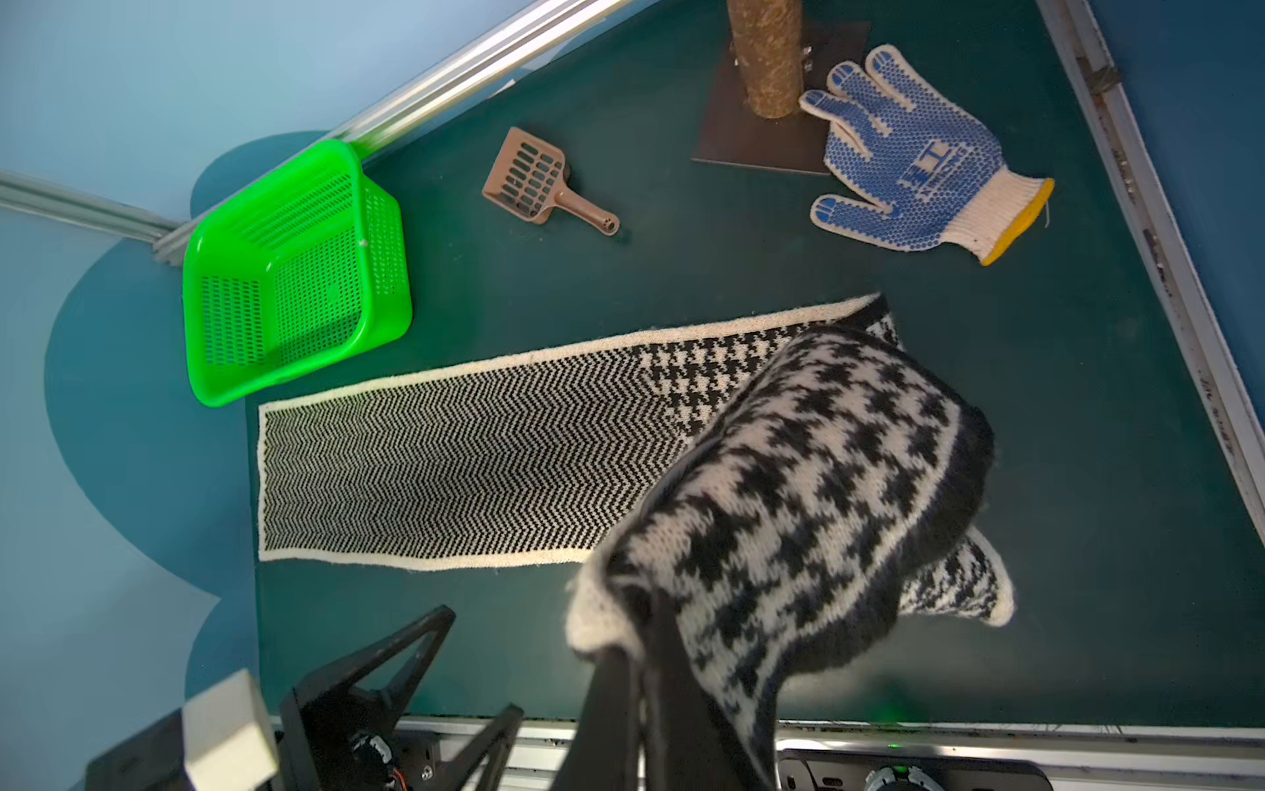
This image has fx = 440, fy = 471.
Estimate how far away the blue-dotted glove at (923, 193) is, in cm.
38.4
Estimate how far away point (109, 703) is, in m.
0.595
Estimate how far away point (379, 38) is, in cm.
48.0
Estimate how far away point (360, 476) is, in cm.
63.9
